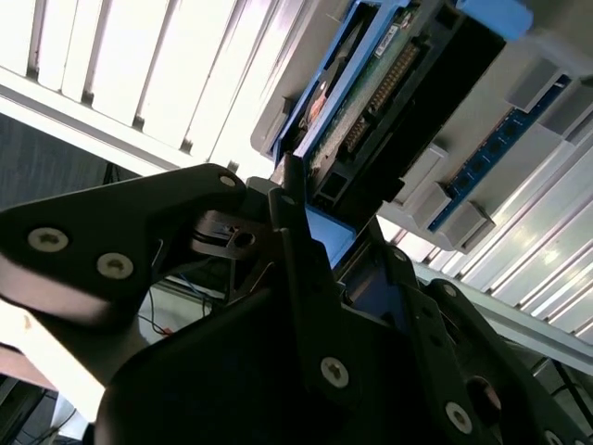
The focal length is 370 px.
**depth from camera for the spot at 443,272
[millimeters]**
344 mm

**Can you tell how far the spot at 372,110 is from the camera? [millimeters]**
119 mm

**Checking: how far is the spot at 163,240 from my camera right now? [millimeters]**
90 mm

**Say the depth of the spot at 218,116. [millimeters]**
275 mm

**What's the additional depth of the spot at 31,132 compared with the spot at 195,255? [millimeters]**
963 mm

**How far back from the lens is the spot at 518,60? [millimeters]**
245 mm

